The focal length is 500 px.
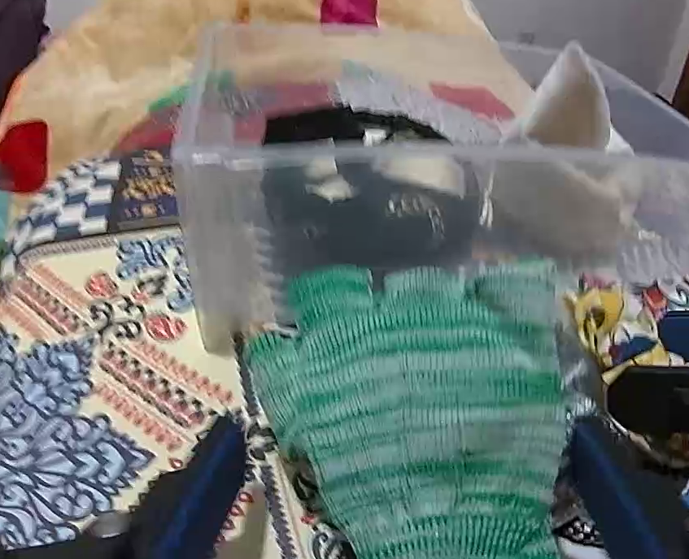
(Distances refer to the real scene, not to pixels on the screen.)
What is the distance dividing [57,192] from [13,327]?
0.104m

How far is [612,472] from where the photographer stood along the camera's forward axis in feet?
0.269

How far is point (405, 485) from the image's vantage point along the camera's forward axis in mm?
101

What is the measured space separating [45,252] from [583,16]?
1.983 metres

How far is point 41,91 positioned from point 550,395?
65.9 centimetres

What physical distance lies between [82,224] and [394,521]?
20.9 cm

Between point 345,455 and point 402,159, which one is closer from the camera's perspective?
point 345,455

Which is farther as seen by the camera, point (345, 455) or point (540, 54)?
point (540, 54)

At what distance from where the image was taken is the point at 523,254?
0.613ft

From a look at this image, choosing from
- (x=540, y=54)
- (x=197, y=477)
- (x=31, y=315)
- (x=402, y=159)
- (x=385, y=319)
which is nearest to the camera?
(x=197, y=477)

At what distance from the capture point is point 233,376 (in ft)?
0.557

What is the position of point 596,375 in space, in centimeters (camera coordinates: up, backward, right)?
(-3.0, -13.8, 7.7)

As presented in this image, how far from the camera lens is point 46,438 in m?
0.142

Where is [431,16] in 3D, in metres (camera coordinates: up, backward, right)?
(0.398, -0.673, 0.120)

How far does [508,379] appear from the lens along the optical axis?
0.108 metres

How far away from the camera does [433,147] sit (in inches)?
5.70

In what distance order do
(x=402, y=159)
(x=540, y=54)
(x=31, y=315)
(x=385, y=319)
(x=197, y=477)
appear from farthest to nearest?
(x=540, y=54), (x=31, y=315), (x=402, y=159), (x=385, y=319), (x=197, y=477)

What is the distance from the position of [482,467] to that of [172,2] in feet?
2.253

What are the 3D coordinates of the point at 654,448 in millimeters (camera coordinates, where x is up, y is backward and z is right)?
(-58, -140, 104)

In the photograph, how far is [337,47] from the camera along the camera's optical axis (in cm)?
26.2

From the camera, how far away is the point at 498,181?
0.156 m

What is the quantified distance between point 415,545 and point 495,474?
0.024 meters

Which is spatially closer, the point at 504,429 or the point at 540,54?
the point at 504,429
